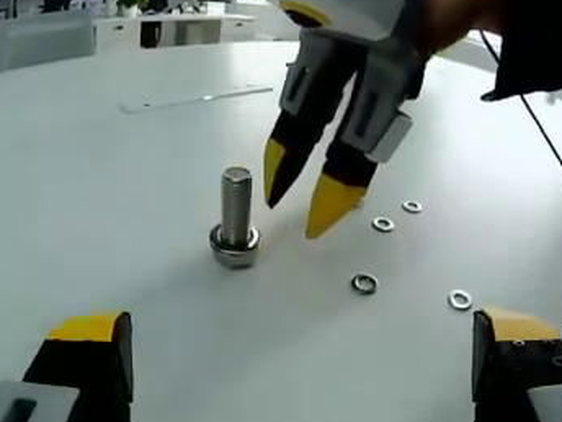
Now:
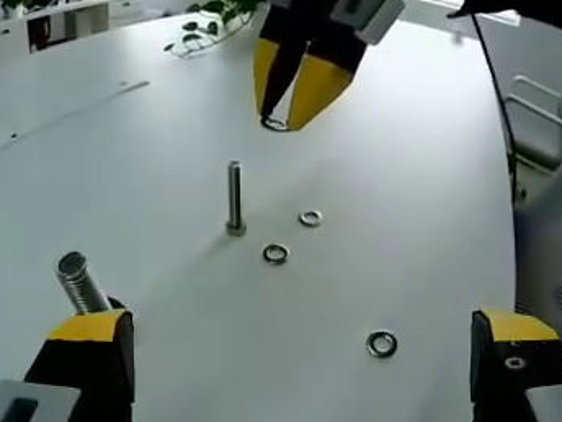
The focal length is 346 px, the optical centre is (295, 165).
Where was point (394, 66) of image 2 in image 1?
[491, 112]
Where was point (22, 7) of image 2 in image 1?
[136, 8]
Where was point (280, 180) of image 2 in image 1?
[388, 176]
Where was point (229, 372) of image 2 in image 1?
[336, 294]
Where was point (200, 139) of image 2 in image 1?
hidden
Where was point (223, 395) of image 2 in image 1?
[328, 309]
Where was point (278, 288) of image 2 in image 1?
[382, 246]
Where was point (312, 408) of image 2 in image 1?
[400, 333]
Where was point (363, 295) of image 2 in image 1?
[449, 264]
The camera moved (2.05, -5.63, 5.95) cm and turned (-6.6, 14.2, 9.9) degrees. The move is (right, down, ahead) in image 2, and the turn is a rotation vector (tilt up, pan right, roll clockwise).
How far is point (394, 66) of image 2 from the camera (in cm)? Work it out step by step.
Match in image 1: (491, 112)
Lens distortion: too large to triangulate
Estimated depth ≈ 78.2 cm
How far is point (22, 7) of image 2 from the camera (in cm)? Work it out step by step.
Match in image 1: (136, 8)
Lens distortion: too large to triangulate
Estimated depth ≈ 220.2 cm
